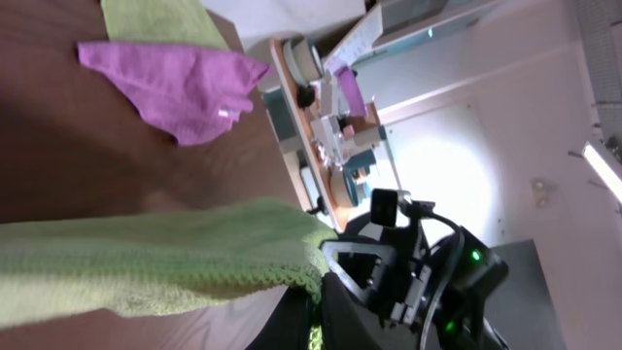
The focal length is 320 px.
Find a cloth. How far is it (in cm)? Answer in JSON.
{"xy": [187, 83], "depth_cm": 46.8}
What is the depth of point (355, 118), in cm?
187.5
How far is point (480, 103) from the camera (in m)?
2.717
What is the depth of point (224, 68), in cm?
52.1
